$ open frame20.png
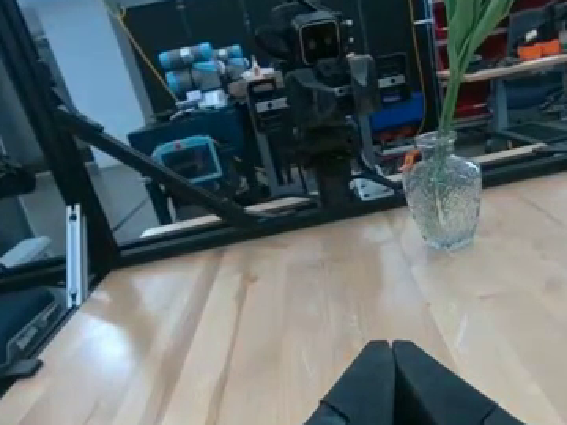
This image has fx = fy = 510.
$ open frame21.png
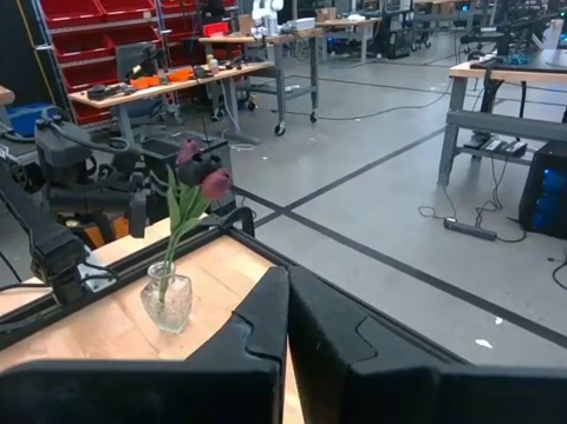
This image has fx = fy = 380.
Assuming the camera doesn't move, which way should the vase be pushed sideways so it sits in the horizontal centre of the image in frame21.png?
right
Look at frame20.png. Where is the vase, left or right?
right
